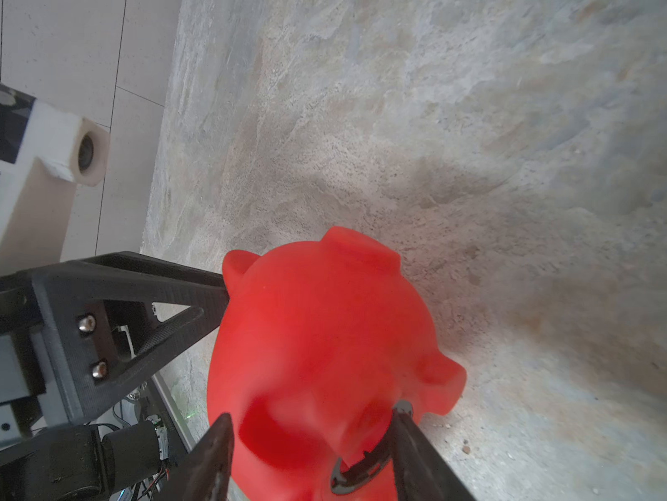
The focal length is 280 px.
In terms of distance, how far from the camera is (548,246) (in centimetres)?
13.6

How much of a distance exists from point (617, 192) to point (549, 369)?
74 millimetres

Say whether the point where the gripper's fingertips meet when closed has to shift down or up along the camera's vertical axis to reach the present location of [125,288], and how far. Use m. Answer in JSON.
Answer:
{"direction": "up", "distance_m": 0.039}

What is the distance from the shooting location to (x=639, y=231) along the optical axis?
0.120 m

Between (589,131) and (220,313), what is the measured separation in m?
0.193

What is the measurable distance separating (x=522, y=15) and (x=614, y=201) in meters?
0.093

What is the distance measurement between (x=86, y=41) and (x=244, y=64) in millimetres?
319

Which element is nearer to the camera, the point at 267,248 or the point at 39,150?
the point at 39,150

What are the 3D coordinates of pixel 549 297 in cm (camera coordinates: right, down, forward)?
(9.7, 2.0, 13.4)

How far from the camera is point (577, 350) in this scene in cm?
12.7

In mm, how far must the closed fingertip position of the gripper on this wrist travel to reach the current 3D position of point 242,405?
29

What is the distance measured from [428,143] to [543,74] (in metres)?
0.054

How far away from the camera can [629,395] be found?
0.384 feet

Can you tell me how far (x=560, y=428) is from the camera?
0.418 ft

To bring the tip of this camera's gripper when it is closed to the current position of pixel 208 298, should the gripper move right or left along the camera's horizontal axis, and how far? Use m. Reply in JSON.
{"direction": "left", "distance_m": 0.061}

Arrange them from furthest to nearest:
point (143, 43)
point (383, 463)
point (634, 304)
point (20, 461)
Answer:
point (143, 43), point (20, 461), point (634, 304), point (383, 463)

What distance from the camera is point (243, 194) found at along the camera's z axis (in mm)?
284

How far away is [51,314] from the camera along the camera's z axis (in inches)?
4.15

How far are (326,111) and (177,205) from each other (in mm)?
265

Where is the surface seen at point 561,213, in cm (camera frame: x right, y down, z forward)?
(10.0, -1.5, 13.4)

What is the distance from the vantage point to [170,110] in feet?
1.328

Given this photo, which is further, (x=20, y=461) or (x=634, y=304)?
(x=20, y=461)

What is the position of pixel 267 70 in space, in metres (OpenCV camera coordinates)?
(-0.064, -0.157, 0.268)

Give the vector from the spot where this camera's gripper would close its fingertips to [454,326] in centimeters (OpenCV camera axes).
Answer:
(7.2, -1.7, 6.4)

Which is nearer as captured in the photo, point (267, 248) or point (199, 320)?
point (199, 320)

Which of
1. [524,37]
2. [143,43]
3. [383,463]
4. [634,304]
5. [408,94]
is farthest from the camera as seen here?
[143,43]

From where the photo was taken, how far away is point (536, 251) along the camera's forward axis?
13.8cm
